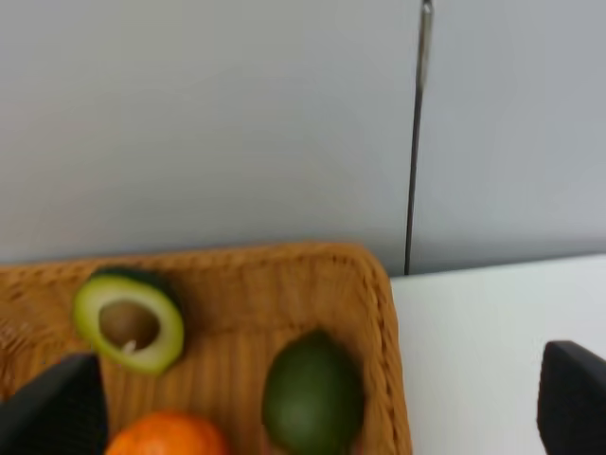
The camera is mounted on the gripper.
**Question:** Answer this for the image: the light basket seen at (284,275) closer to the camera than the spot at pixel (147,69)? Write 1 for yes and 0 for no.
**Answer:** 0

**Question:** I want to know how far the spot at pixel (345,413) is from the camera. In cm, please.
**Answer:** 33.3

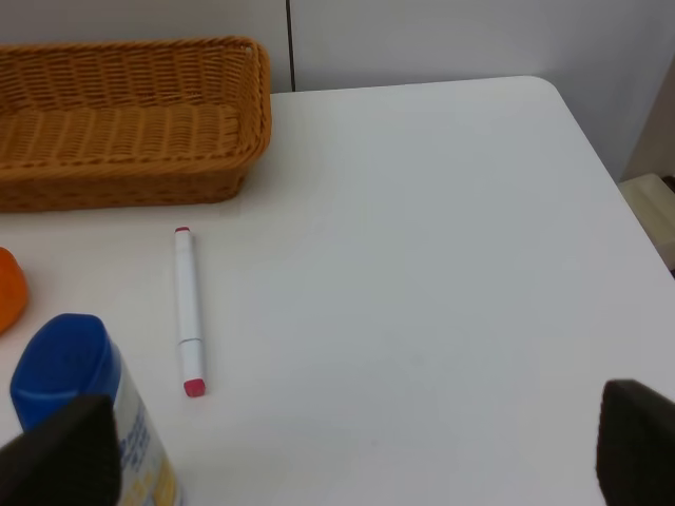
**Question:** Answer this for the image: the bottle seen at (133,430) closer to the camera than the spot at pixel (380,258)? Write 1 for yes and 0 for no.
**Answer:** 1

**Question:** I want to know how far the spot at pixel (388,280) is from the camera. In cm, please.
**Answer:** 48.4

